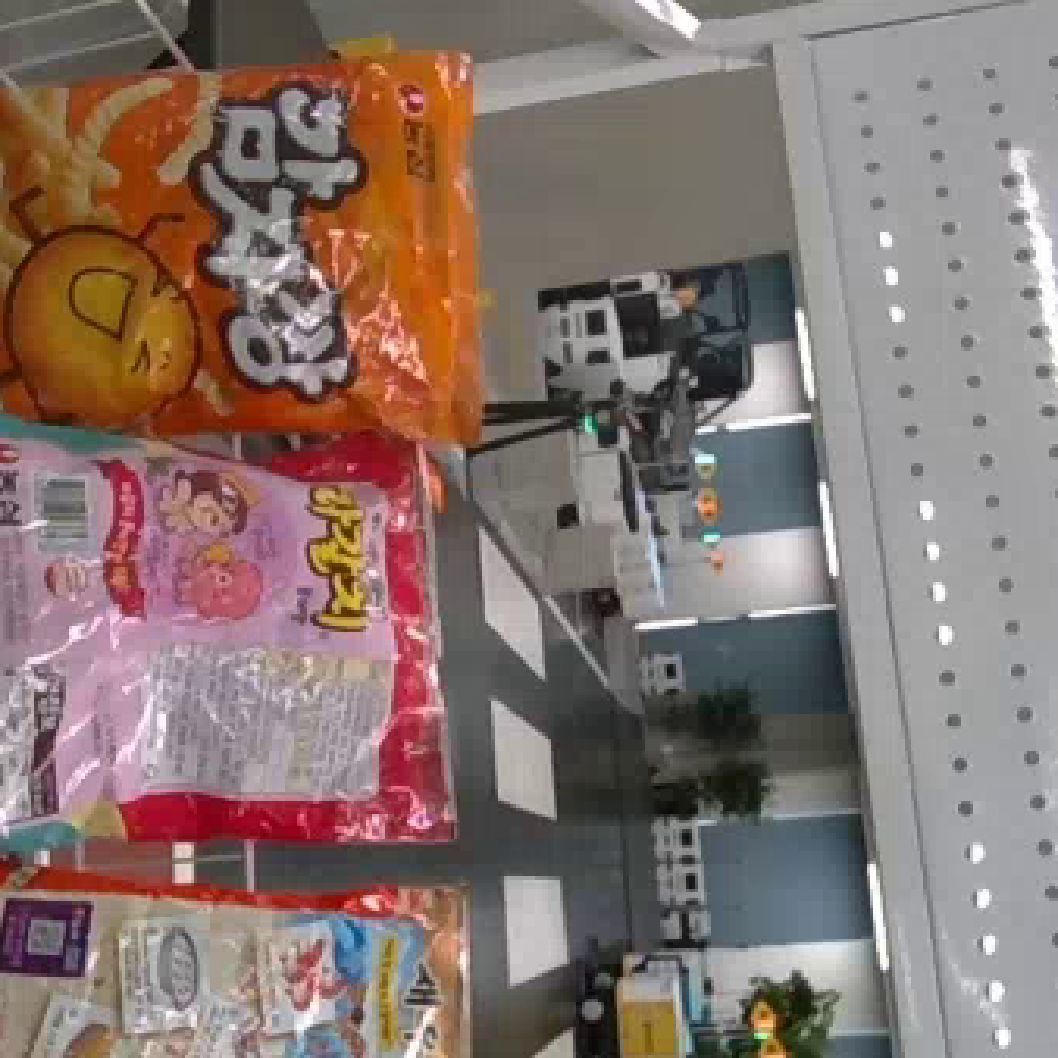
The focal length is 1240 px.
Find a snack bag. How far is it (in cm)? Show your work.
Pixel: (236, 248)
Edge pixels: (193, 428), (195, 72)
Span in the image = √((195 − 193)² + (428 − 72)²) = 356 px
True span ≈ 13.8 cm
Depth = focal length × true span ÷ span in the image = 1240 × 13.8 ÷ 356 = 48.1 cm
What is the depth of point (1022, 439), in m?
0.464
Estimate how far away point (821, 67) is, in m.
0.507
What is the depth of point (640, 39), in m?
0.515
